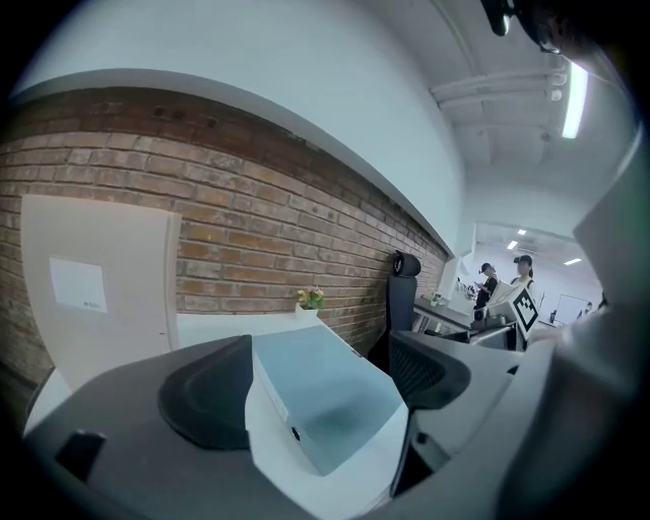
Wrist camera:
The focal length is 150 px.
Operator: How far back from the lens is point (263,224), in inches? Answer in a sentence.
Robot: Measured from the camera, point (263,224) is 19.9 in away.
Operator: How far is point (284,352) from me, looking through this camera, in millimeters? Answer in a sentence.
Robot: Point (284,352) appears at a camera distance of 325 mm.
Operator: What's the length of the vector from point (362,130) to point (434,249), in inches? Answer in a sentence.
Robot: A string stretched from point (362,130) to point (434,249) would measure 66.7 in.
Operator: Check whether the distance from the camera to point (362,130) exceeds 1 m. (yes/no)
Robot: no
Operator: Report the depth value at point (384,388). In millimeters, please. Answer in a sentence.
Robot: Measured from the camera, point (384,388) is 261 mm away.
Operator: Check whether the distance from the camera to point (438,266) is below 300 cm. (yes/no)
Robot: yes
